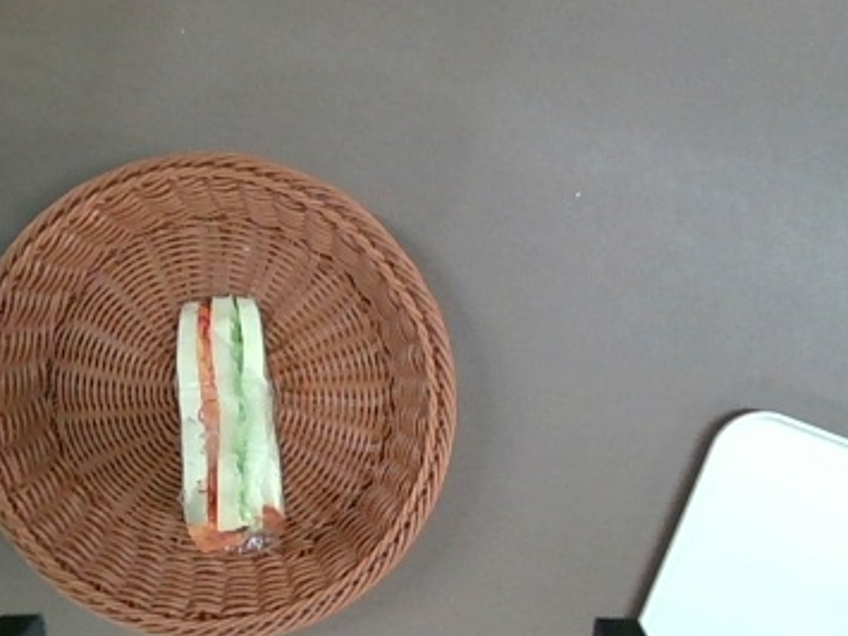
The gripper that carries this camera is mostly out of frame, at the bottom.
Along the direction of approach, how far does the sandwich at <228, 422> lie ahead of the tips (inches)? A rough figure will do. 13 inches.
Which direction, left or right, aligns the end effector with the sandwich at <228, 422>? Left.
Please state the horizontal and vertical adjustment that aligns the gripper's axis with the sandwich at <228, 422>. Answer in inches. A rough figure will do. 3 inches left and 2 inches down.
